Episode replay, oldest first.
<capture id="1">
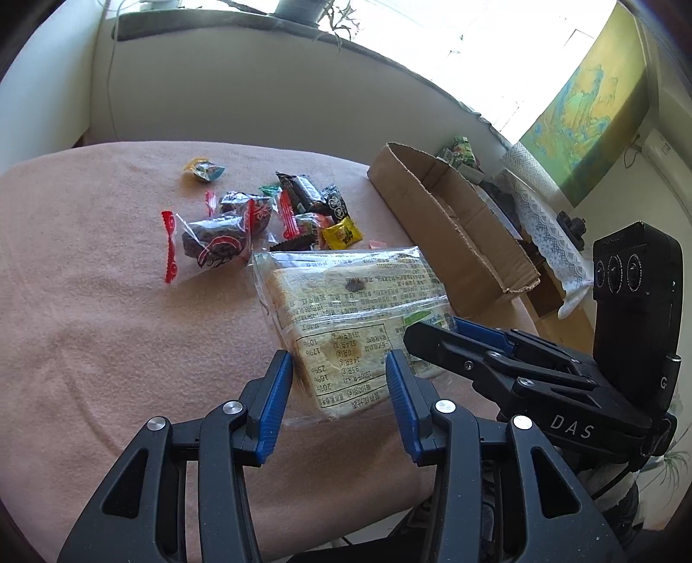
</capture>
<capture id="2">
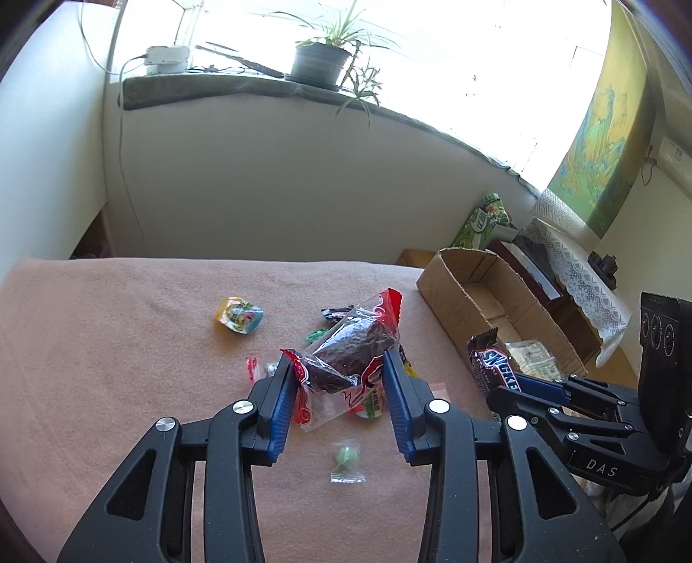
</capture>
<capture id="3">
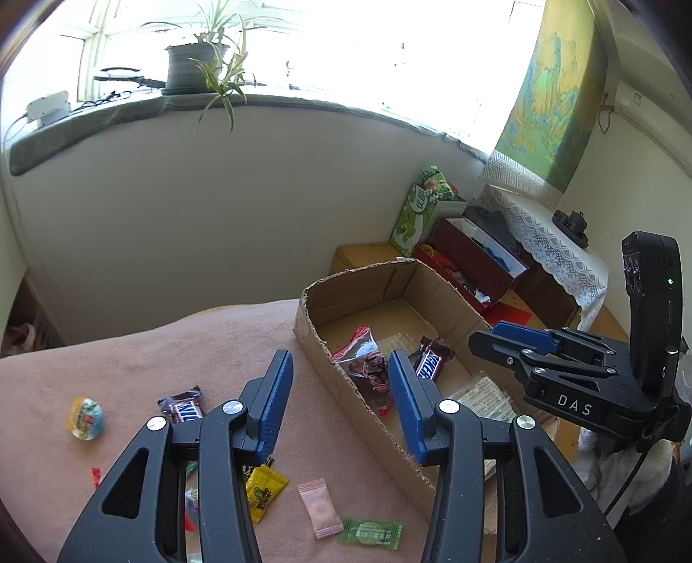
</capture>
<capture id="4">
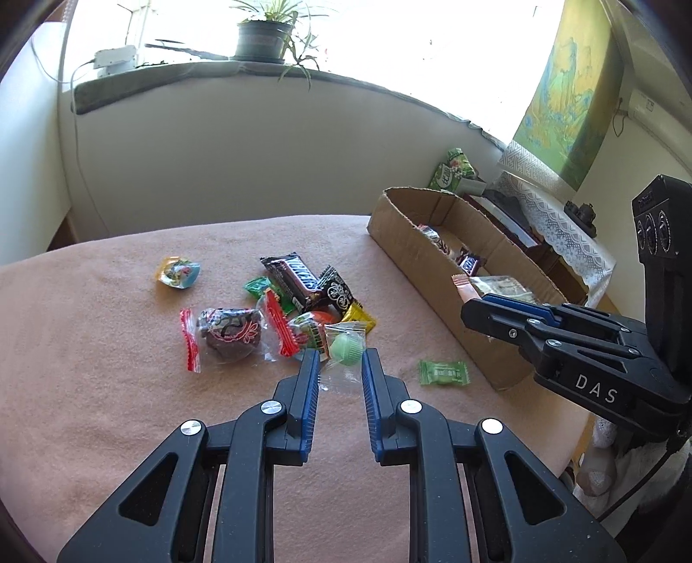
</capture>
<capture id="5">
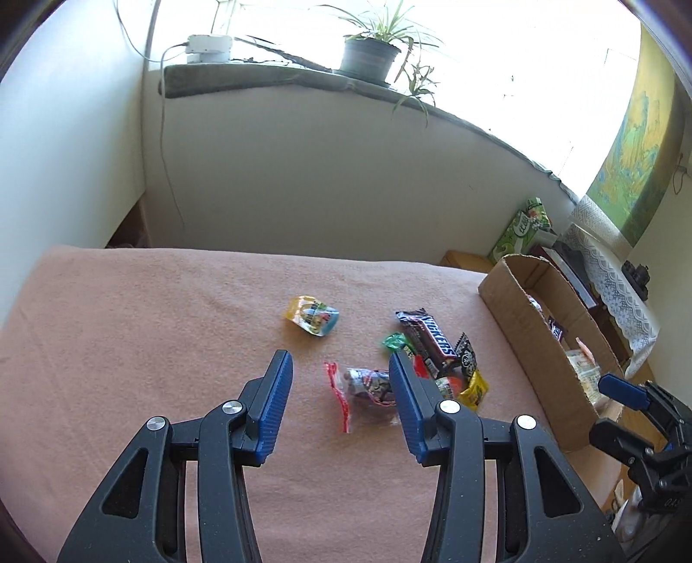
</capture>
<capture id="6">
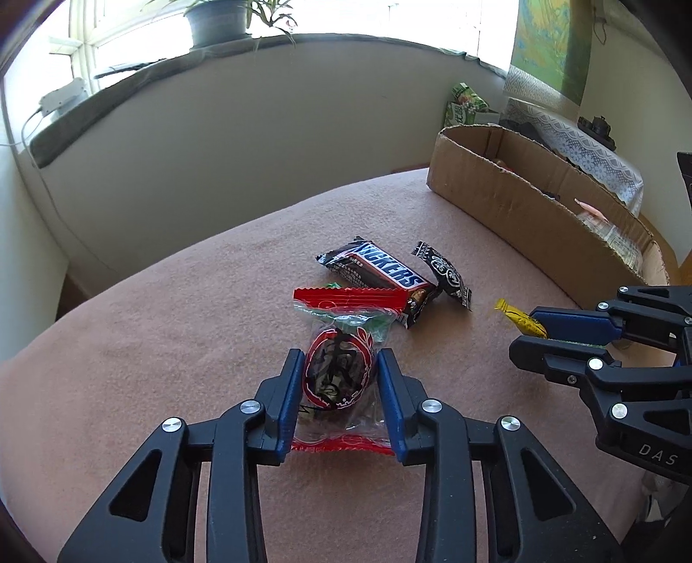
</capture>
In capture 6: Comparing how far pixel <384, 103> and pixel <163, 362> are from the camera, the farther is pixel <384, 103>.
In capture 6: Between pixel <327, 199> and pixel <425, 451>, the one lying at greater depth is pixel <327, 199>.
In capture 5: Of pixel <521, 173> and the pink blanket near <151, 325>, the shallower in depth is the pink blanket near <151, 325>.
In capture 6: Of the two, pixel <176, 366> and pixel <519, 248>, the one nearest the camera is pixel <176, 366>.
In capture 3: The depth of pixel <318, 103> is 493 mm.
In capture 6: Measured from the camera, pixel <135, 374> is 126 mm away.
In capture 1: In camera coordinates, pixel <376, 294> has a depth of 143 mm.
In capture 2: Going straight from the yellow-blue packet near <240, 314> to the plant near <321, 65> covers 576 mm.
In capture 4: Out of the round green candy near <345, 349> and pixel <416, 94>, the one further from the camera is pixel <416, 94>.
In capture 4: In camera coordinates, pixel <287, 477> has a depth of 133 mm.
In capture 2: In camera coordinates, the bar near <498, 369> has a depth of 151 mm.
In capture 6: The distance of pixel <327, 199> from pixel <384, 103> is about 573 mm.
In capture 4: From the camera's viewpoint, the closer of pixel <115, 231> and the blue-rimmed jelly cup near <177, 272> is the blue-rimmed jelly cup near <177, 272>.
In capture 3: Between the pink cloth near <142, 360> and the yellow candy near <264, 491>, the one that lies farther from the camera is the pink cloth.
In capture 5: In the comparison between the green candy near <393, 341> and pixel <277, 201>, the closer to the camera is the green candy near <393, 341>.
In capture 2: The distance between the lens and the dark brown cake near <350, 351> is 116 mm.
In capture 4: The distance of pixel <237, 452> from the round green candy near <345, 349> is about 74 mm.
